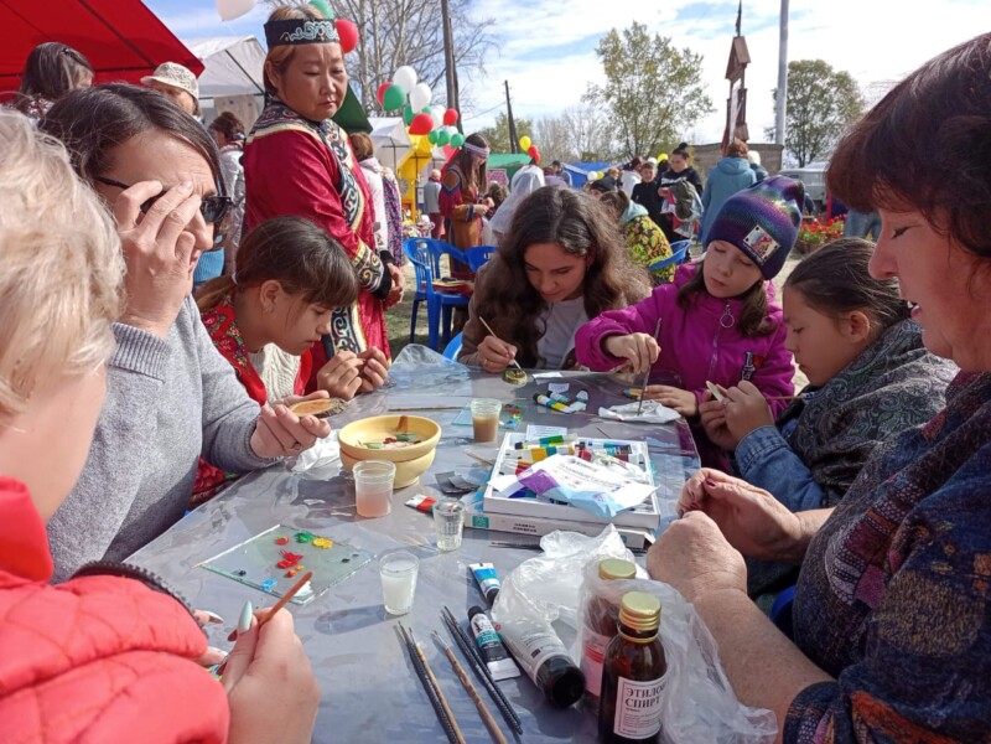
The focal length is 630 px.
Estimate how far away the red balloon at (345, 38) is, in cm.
553.9
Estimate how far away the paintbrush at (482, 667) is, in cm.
99.8
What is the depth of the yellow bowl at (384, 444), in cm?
175.9
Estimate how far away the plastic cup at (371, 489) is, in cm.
147.1
